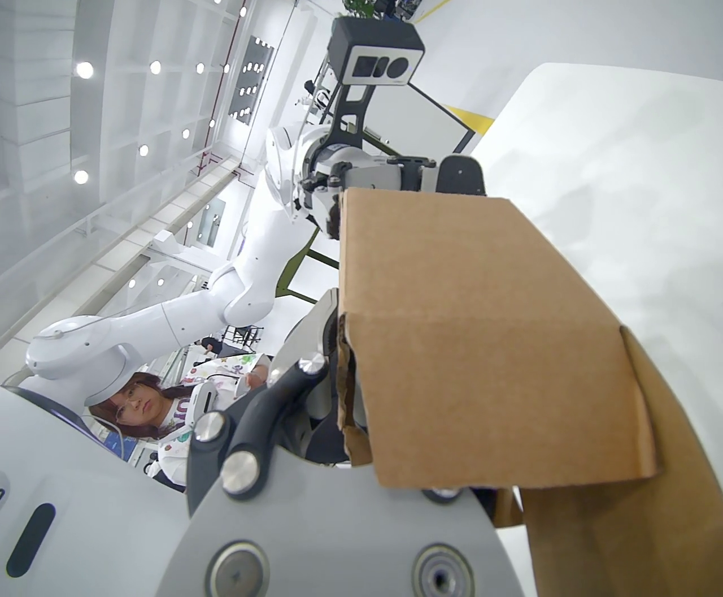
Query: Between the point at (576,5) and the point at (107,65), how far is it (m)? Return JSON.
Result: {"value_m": 5.23}
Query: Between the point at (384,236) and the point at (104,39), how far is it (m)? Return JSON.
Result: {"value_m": 5.44}
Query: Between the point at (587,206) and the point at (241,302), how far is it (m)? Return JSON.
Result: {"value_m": 0.51}
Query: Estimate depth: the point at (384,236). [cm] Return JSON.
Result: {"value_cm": 10}
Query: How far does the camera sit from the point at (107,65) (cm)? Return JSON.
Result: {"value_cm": 329}
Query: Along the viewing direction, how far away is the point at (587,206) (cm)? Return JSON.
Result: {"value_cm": 25}
